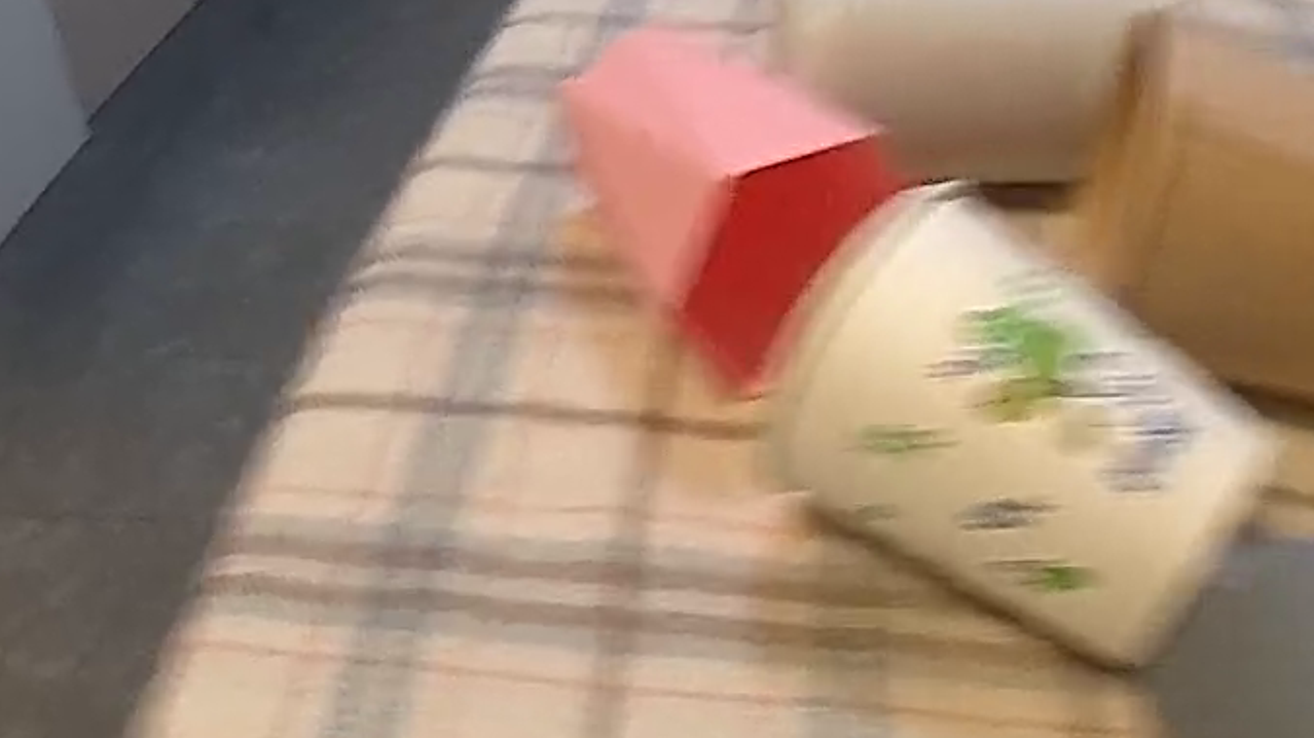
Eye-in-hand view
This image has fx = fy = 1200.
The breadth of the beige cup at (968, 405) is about 2.4 inches.
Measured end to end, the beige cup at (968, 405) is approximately 3.4 inches.
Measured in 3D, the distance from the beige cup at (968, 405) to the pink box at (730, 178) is 3.0 inches.
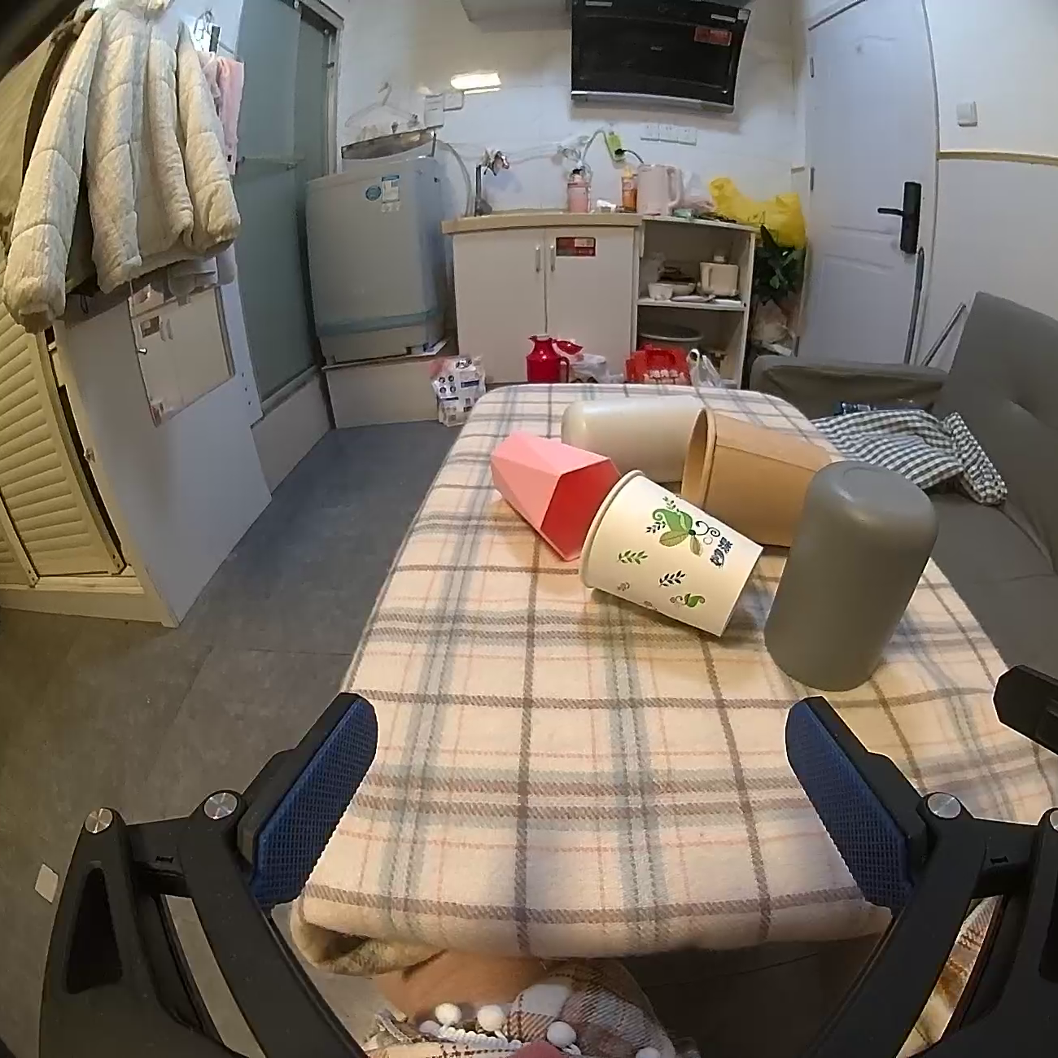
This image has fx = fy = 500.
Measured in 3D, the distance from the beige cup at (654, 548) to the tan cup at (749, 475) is 3.5 inches.
